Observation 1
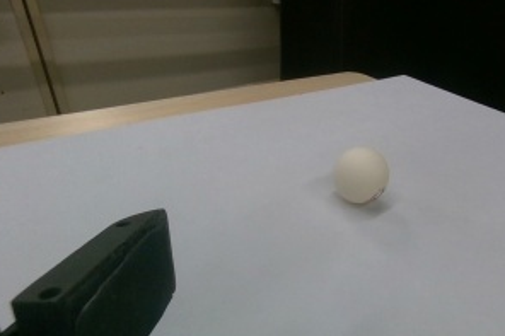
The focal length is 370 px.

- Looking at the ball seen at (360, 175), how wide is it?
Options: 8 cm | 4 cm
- 4 cm
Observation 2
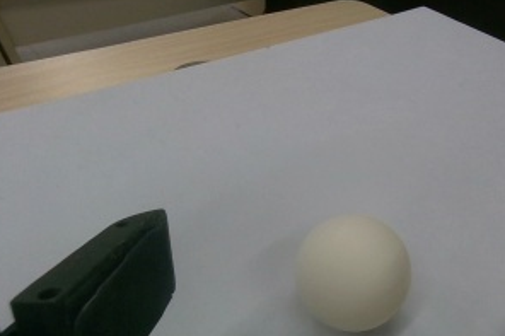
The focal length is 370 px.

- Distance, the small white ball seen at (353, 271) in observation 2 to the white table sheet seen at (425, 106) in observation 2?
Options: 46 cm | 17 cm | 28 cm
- 17 cm
